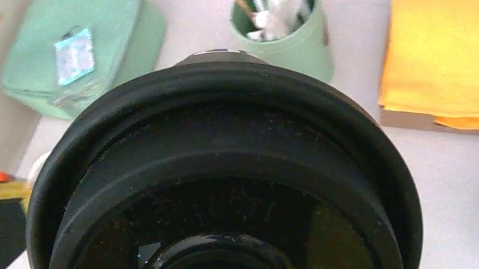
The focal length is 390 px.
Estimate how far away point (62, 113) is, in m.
0.697
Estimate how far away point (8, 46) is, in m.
0.737
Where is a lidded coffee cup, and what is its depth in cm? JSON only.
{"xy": [225, 185], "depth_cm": 7.0}
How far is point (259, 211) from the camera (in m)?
0.071
